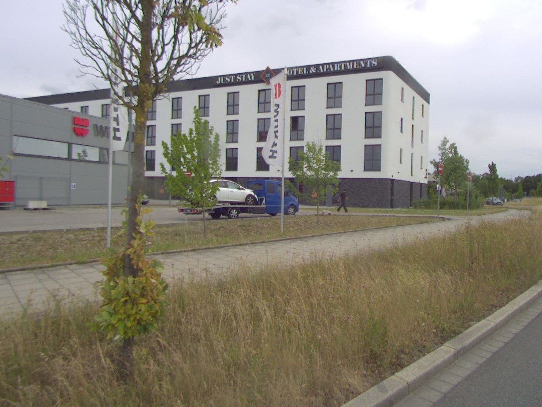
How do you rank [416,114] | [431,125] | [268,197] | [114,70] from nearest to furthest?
[114,70] < [268,197] < [416,114] < [431,125]

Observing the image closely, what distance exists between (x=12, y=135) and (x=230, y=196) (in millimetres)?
14350

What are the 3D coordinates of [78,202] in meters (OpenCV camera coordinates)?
(-13.93, -0.06, 28.20)

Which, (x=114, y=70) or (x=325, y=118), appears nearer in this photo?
(x=114, y=70)

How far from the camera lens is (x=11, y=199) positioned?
77.2 feet

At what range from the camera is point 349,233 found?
1156cm

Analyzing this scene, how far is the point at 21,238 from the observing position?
1311 cm

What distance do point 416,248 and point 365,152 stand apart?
30772 millimetres

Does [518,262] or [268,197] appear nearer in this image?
[518,262]

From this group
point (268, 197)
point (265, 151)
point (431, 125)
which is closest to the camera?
point (265, 151)

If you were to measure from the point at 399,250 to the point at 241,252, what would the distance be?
331cm

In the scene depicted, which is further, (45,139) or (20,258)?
(45,139)

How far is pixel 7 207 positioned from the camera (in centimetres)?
2384

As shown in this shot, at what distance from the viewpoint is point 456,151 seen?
40.7 metres

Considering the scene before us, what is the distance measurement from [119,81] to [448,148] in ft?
121

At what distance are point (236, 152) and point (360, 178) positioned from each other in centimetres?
1500

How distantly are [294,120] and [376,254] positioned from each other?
37825 mm

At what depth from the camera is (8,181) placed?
23.2 metres

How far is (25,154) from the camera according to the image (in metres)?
24.9

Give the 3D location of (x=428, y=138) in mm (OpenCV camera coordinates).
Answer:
(20827, -8240, 49038)

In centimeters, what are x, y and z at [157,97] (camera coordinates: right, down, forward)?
(-92, -83, 311)

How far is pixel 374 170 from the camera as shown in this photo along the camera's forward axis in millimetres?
37213

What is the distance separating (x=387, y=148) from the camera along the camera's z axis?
120ft
